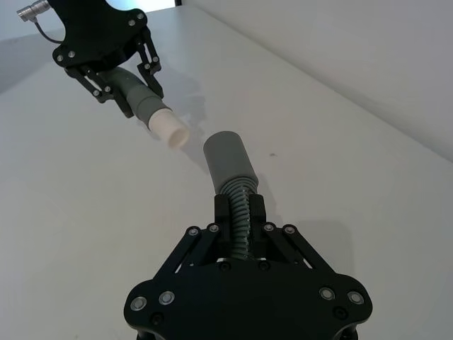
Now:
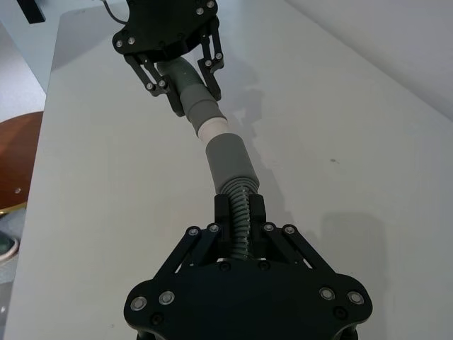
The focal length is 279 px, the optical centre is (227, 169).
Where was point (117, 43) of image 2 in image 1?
[57, 58]
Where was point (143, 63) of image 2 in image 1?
[86, 74]
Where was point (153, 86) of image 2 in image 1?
[100, 92]
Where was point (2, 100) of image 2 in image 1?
out of view
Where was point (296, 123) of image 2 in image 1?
[238, 120]
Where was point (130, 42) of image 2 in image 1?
[70, 55]
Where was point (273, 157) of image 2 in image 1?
hidden
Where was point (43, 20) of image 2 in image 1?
out of view
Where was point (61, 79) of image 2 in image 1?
out of view
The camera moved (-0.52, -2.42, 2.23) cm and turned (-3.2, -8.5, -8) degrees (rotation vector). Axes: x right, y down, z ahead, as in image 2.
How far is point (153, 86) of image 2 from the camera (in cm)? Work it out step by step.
Same point in image 1: (100, 92)
Lens distortion: small
With the camera's turn undone = (100, 92) rotated by (3.2, 8.5, 8) degrees = (158, 66)
Shift in y = 66 - 86 = -20 px
Pixels from centre = 66 - 169 = -103 px
Depth = (focal length * move down - pixels from centre * move ahead) / shift = (279 * (-2.42) - (-103) * 2.23) / (-20) = (-675.18 - (-229.69)) / (-20) = -445.49 / (-20) = 22.3 cm
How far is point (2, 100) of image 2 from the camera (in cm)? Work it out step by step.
Same point in image 1: out of view, so can't triangulate
Depth by eye: about 121.6 cm
